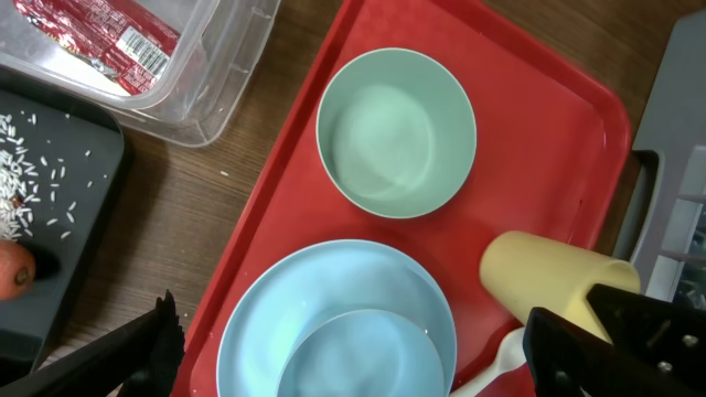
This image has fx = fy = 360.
The depth of pixel (321, 235) is 28 cm.
In this image, the depth of pixel (249, 73) is roughly 27 cm.
Seen from the camera, pixel (56, 140) lies at a depth of 24 cm.
The range from the camera to pixel (149, 140) is 26 cm.
Weighing pixel (296, 324) against pixel (613, 118) for camera distance, the nearer is pixel (296, 324).
